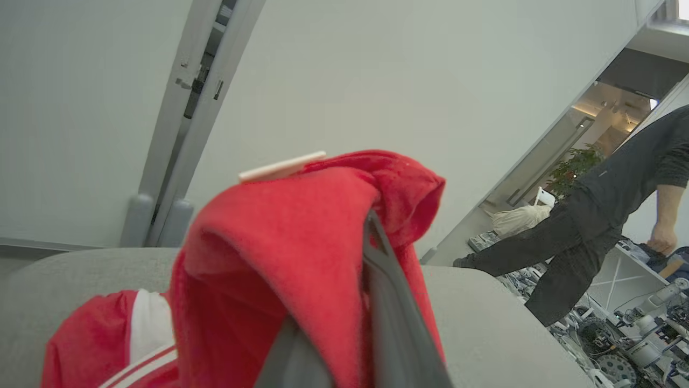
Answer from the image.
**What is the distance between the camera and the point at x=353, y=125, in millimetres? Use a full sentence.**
The point at x=353, y=125 is at a depth of 609 millimetres.

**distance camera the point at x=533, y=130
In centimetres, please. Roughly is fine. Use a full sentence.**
Along the camera's viewing axis, the point at x=533, y=130 is 91 centimetres out.

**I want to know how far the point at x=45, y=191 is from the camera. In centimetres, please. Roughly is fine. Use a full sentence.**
The camera sees the point at x=45, y=191 at a depth of 44 centimetres.

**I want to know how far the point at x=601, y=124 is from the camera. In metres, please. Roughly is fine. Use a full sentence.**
The depth of the point at x=601, y=124 is 3.51 metres.

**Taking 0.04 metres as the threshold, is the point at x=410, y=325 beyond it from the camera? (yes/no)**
yes

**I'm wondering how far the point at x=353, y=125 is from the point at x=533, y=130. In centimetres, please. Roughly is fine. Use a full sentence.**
The distance separating the point at x=533, y=130 and the point at x=353, y=125 is roughly 71 centimetres.

